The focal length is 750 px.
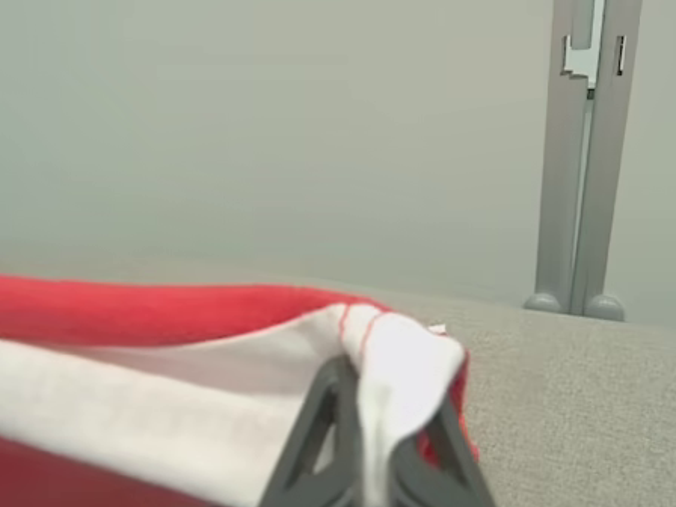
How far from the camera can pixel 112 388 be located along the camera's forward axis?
14.1cm

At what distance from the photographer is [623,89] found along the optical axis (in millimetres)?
641

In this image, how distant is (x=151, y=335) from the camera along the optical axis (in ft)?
0.48

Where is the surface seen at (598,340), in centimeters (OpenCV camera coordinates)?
(14.9, 5.0, 41.9)

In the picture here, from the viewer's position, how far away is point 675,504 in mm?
284

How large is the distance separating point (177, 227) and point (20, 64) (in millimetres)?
249

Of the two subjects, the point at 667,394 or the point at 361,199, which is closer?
the point at 667,394

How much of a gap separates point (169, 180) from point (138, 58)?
131 millimetres

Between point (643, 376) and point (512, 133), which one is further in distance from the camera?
point (512, 133)

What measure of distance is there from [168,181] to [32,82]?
0.19 metres

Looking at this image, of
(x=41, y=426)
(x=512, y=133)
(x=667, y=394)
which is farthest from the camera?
(x=512, y=133)

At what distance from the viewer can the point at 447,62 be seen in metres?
0.68

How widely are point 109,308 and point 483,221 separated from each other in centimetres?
60.7

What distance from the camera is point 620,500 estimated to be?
0.29m

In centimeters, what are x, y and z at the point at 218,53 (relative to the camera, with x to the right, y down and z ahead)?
(-11.9, -19.8, 76.0)

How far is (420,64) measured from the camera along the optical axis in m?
0.69

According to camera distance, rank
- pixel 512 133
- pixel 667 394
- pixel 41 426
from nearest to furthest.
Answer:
pixel 41 426, pixel 667 394, pixel 512 133

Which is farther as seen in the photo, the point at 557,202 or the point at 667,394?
the point at 557,202

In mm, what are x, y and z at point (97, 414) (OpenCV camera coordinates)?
(-46, 31, 139)

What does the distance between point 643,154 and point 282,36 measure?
1.148 feet

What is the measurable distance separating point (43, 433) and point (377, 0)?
61.1cm

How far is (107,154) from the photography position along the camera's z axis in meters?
0.85

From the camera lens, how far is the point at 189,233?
85.6 cm
